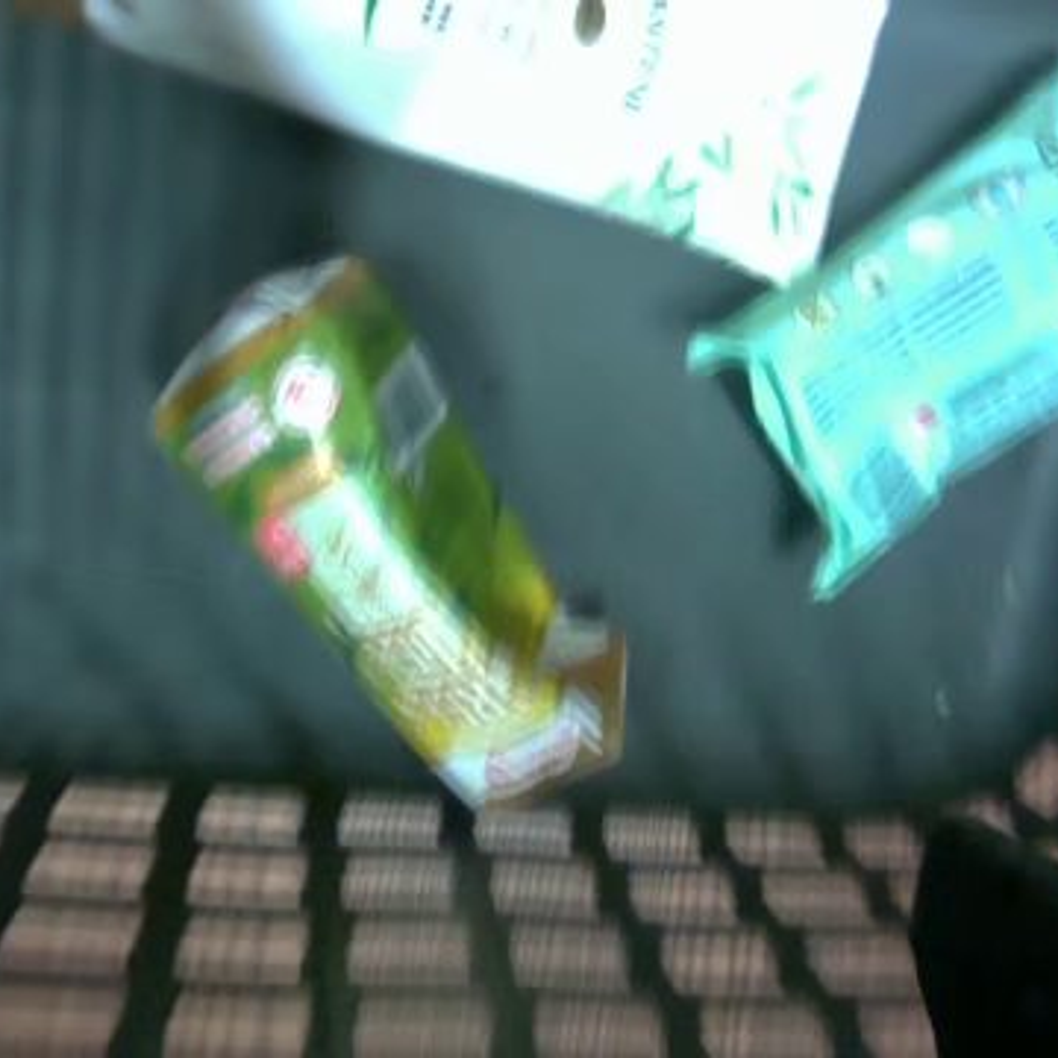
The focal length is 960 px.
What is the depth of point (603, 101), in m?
0.213
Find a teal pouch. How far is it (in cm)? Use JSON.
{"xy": [968, 324], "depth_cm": 23.9}
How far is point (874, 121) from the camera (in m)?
0.249
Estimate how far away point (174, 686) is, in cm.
26.3
